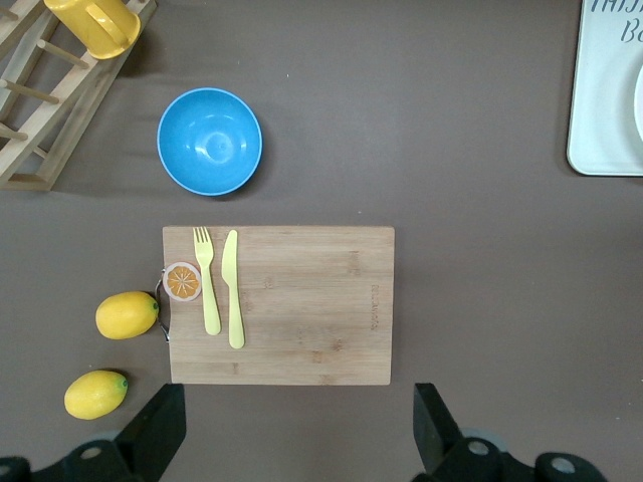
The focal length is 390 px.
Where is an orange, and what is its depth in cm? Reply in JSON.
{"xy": [182, 278], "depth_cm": 55.5}
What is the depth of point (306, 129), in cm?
54.3
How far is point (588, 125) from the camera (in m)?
0.540
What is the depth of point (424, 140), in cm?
54.5
